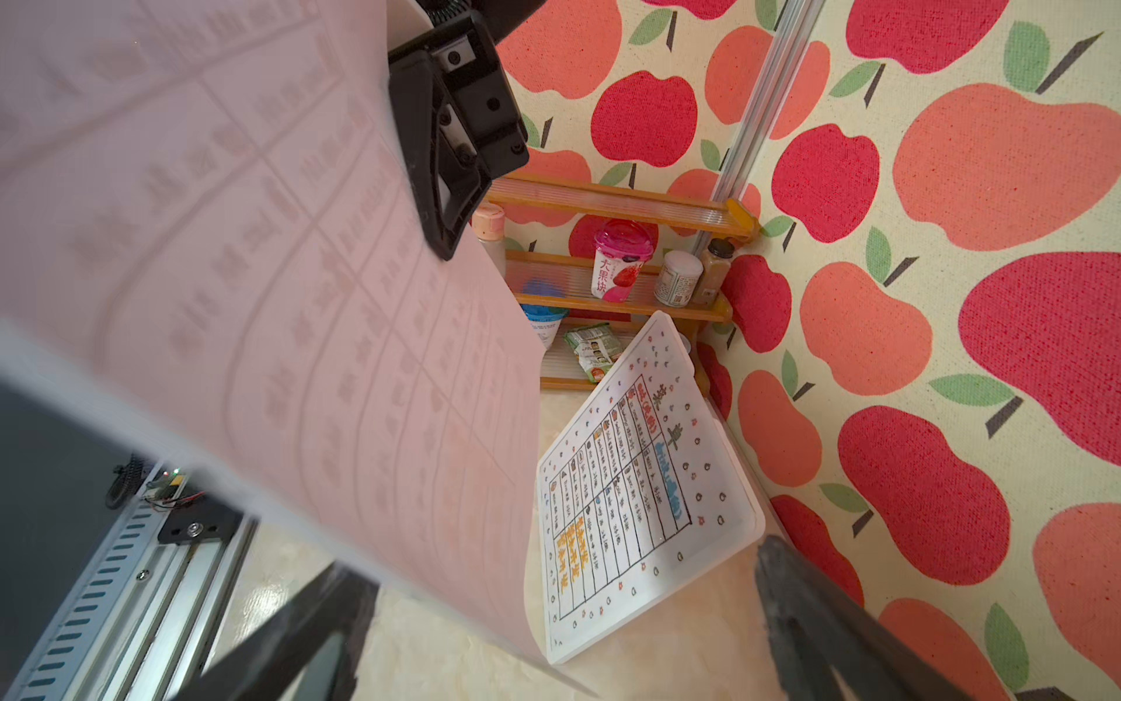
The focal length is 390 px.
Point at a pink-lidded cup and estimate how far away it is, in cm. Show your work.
Position in the image: (625, 246)
Opposite edges: (594, 259), (645, 262)
Size in pixels = √((645 − 594)² + (262 − 259)²) = 51 px
Physical size ≈ 8.1 cm
Distance from the camera = focal length × physical size / size in pixels = 390 × 8.1 / 51 = 61.9 cm
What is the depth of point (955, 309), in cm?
42.8
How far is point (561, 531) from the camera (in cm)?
48.0
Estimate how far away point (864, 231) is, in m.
0.522
